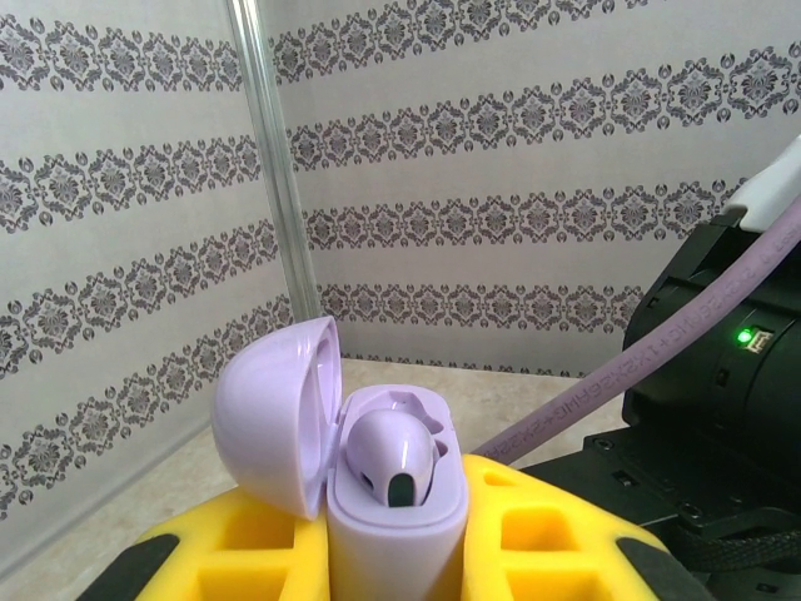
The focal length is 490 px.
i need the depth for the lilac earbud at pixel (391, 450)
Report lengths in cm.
About 6.5 centimetres.
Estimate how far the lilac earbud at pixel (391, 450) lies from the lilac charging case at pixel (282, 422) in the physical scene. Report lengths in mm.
About 15 millimetres, straight-line.
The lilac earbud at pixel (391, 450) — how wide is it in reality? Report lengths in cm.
Best guess: 1.3 centimetres.
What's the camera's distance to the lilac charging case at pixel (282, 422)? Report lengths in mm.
About 63 millimetres.
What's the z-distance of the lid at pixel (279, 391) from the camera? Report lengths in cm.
It's roughly 6.6 centimetres from the lens.
